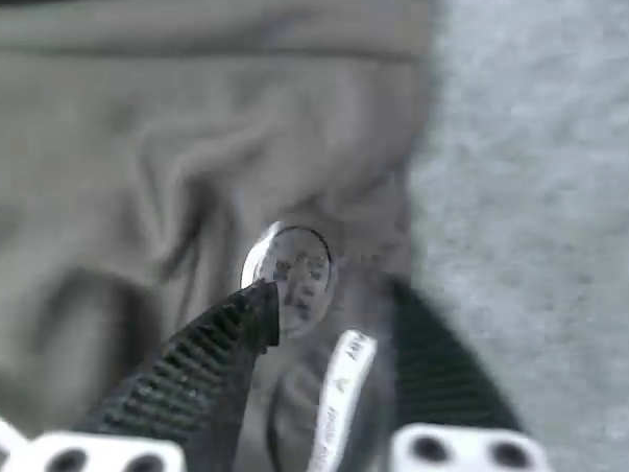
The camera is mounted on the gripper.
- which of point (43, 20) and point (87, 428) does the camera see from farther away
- Point (43, 20)
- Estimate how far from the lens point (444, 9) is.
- Approximately 10.9 cm
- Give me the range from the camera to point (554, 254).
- Approximately 13.2 cm
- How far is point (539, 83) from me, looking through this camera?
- Approximately 11.5 cm
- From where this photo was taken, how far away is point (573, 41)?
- Approximately 11.1 cm
